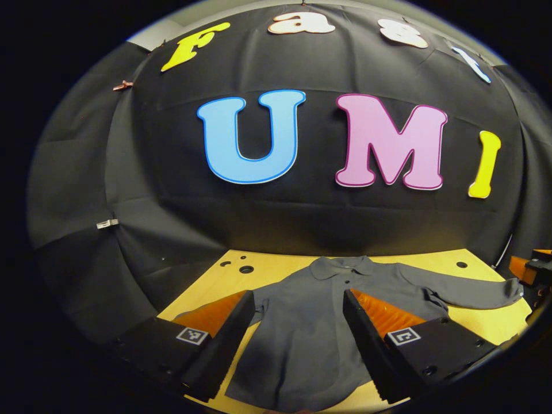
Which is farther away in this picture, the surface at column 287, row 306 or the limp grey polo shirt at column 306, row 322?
the surface at column 287, row 306
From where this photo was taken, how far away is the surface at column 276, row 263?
about 66.5 cm
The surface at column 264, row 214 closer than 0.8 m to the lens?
yes
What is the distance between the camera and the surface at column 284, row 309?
about 39.5 cm
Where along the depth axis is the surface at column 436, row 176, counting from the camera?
about 38.8 cm
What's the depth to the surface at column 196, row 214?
about 68.2 cm
